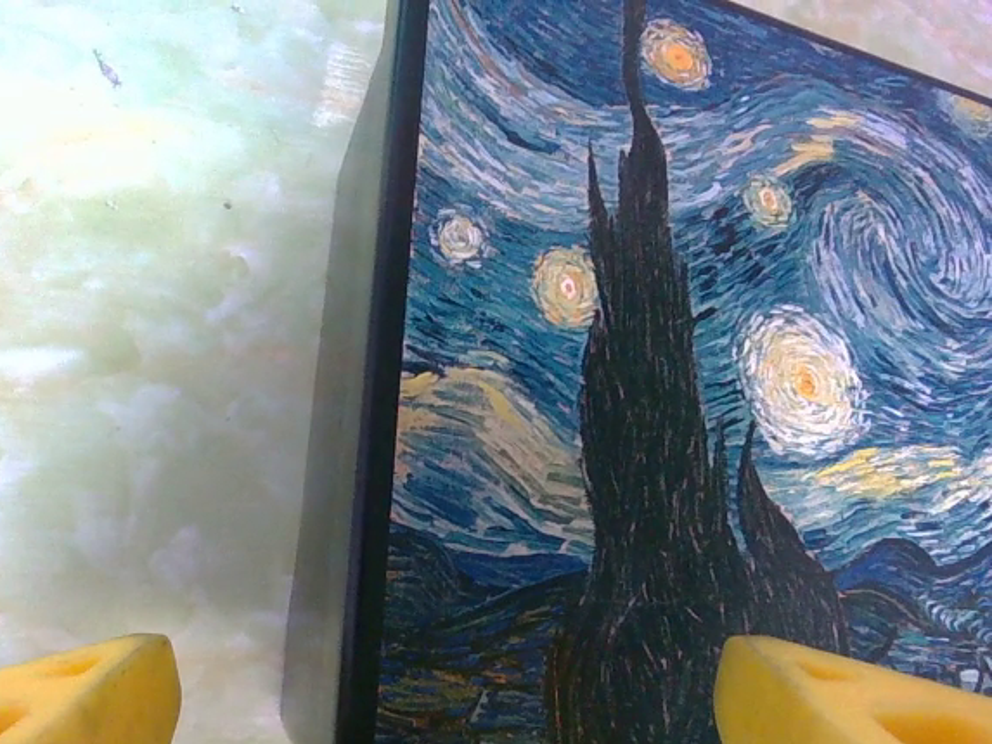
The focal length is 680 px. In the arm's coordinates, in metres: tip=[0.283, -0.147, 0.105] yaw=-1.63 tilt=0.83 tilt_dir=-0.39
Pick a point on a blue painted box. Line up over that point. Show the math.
Blue painted box: at (663, 433)
Where the gripper would land: (431, 625)
Gap right in the picture ≈ 0.043 m
Gap up in the picture ≈ 0.033 m
Picture right, in the arm's axes = (cos(yaw), sin(yaw)) = (cos(-1.63), sin(-1.63)) = (-0.059, -0.998)
Picture up, in the arm's axes = (-sin(yaw), cos(yaw)) = (0.998, -0.059)
Move = gap right × picture right + gap up × picture up = 0.043 × (-0.059, -0.998) + 0.033 × (0.998, -0.059) = (0.030, -0.045) m
Target = tip + move = (0.283, -0.147) + (0.030, -0.045) = (0.313, -0.192) m
Length of the move = √(0.030² + (-0.045)²) = 0.054 m
Already lined up (within 0.02 m)? 0.054 ≥ 0.02, so no
